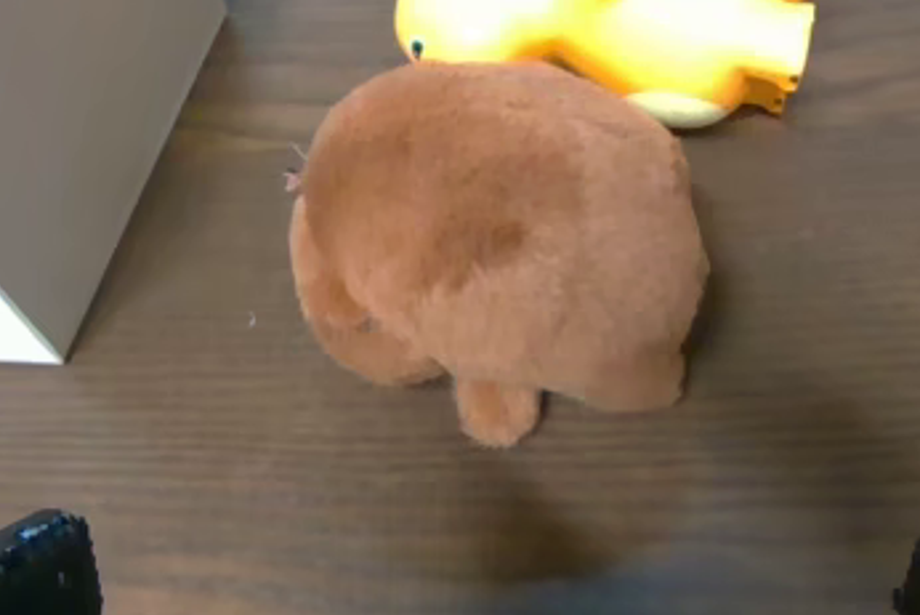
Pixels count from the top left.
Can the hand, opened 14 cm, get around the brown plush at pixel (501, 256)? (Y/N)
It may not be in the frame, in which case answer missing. Y
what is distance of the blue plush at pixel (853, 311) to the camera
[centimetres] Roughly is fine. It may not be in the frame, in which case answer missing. missing
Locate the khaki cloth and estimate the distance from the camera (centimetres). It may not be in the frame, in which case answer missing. missing
